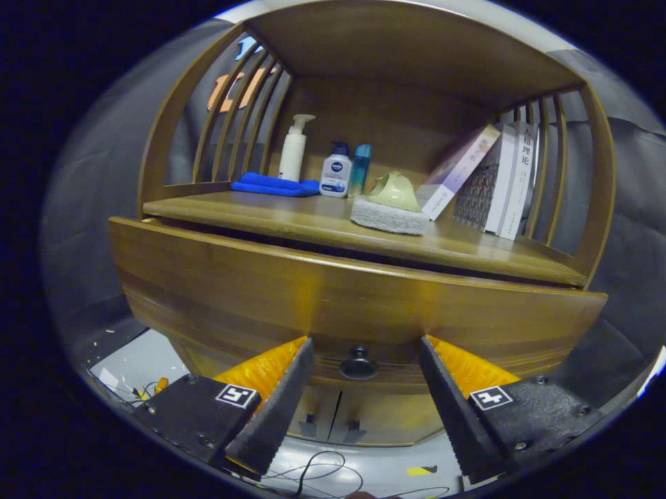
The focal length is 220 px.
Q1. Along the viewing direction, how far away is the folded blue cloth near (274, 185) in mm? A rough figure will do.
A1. About 397 millimetres

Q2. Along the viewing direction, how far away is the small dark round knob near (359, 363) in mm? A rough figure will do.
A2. About 132 millimetres

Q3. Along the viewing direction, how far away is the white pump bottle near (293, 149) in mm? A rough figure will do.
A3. About 440 millimetres

